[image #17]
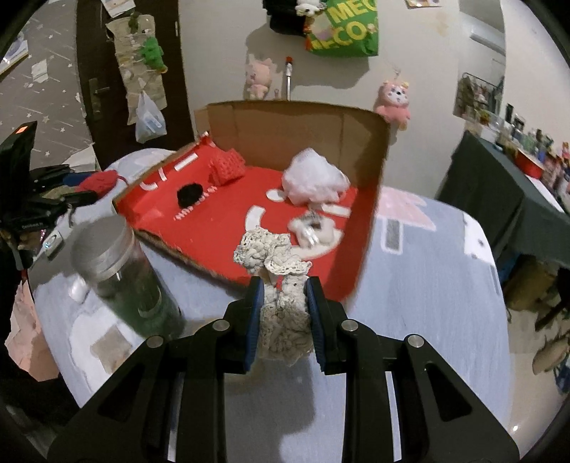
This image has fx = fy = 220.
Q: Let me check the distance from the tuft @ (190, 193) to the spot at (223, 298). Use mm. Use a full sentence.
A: distance from the tuft @ (190, 193) to the spot at (223, 298) is roughly 189 mm
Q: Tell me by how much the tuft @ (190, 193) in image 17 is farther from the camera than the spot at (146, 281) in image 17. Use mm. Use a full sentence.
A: The depth gap between the spot at (146, 281) in image 17 and the farther tuft @ (190, 193) in image 17 is 186 mm.
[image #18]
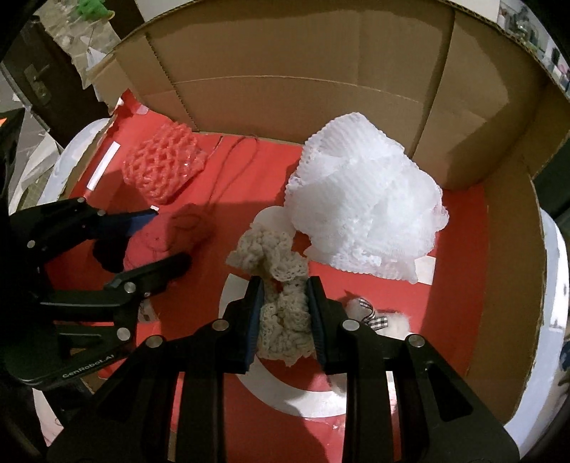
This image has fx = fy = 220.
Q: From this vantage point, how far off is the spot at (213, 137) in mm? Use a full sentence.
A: The spot at (213, 137) lies at roughly 199 mm from the camera.
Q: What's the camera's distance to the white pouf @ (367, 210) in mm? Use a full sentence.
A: From the look of it, the white pouf @ (367, 210) is 92 mm from the camera.
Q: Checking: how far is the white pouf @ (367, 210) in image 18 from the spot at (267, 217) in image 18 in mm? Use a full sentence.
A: The 3D distance between the white pouf @ (367, 210) in image 18 and the spot at (267, 217) in image 18 comes to 81 mm.
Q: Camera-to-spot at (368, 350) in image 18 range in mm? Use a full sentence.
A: Measured from the camera, the spot at (368, 350) in image 18 is 61 mm away.
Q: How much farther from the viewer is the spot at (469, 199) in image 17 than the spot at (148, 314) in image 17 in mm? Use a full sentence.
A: Relative to the camera, the spot at (469, 199) in image 17 is deeper than the spot at (148, 314) in image 17 by 560 mm.
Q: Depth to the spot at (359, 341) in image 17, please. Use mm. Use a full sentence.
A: From the lens, the spot at (359, 341) in image 17 is about 66 mm away.
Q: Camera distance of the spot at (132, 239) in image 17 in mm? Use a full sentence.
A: The camera is separated from the spot at (132, 239) in image 17 by 129 mm.
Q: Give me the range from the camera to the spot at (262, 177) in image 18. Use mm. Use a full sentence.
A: The distance between the lens and the spot at (262, 177) in image 18 is 172 mm.
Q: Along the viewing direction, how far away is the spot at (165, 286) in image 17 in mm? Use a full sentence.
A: The camera sees the spot at (165, 286) in image 17 at a depth of 228 mm.
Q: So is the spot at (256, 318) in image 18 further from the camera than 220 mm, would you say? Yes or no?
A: No.
